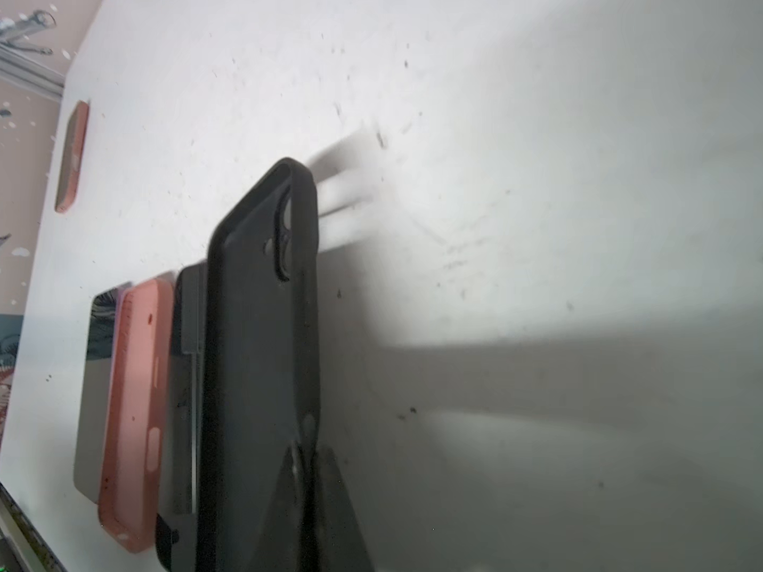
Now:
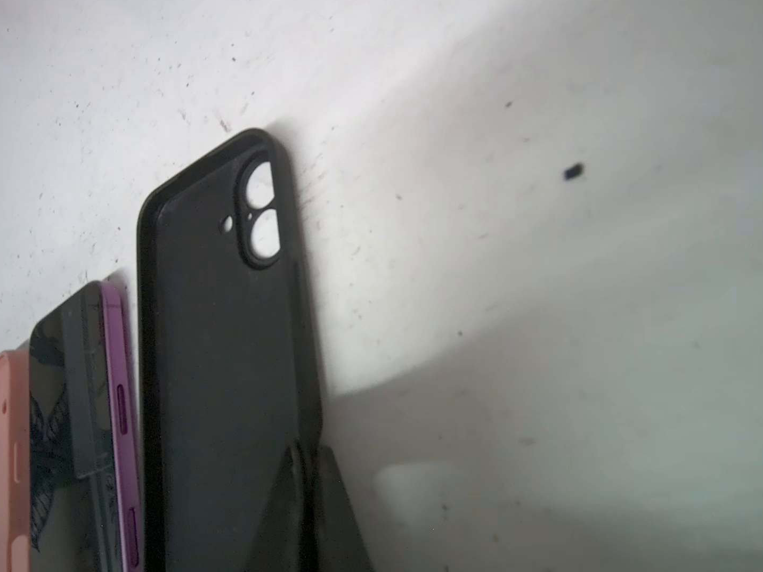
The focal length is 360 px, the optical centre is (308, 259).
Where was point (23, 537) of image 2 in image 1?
[156, 430]
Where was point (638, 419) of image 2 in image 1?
out of view
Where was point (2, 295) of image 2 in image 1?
[153, 221]
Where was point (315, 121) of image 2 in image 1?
[489, 176]
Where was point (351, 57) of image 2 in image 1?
[555, 113]
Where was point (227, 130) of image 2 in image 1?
[383, 147]
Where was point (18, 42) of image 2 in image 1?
out of view
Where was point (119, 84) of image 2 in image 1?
[277, 51]
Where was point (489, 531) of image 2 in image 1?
out of view
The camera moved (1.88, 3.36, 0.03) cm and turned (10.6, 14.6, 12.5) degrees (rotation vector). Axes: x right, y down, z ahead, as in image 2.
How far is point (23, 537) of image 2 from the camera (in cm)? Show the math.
In image 1: (156, 430)
Lens distortion: small, but non-square pixels can throw off triangulation
Estimated depth ≈ 16.2 cm
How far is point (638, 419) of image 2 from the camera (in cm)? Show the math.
In image 1: out of view, so can't triangulate
Estimated depth ≈ 6.7 cm
